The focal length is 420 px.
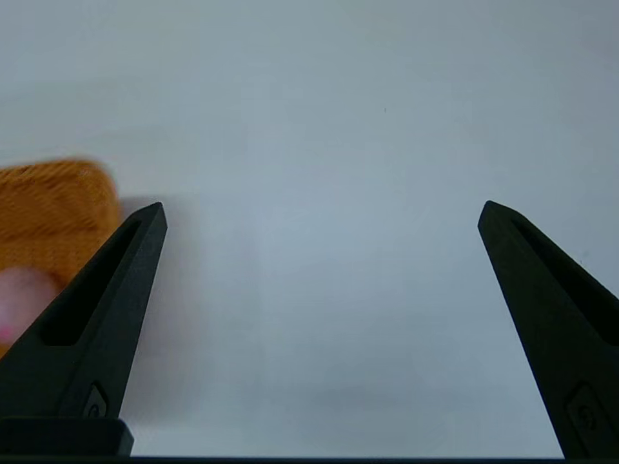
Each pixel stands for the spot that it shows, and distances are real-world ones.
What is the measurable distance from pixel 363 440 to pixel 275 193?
21.4 cm

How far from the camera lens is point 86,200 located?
32.8cm

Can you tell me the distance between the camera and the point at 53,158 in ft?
1.306

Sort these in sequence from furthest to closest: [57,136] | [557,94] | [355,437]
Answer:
[57,136] > [557,94] > [355,437]

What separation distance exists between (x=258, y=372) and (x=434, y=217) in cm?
19.4

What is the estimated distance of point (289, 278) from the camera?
35.4 centimetres

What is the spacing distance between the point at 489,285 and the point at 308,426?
0.597 ft

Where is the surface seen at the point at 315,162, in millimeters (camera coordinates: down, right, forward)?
(-62, 5, 369)

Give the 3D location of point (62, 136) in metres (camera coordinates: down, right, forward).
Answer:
(-0.096, -0.248, 0.401)

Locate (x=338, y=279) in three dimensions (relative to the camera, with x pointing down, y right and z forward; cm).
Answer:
(4.0, 2.3, 35.0)

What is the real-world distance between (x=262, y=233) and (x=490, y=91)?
230 millimetres

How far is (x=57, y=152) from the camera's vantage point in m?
0.399

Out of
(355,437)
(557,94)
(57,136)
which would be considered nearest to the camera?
(355,437)

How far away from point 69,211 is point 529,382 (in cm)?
39.2

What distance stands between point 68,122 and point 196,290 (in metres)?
0.222

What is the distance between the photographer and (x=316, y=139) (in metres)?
0.373

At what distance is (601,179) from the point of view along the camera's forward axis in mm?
343

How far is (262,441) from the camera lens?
1.092 feet

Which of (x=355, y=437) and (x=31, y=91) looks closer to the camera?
(x=355, y=437)

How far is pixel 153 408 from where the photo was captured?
345mm

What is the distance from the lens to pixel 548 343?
0.094 meters

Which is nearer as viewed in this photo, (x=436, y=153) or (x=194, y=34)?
(x=436, y=153)

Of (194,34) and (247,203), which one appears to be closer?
(247,203)
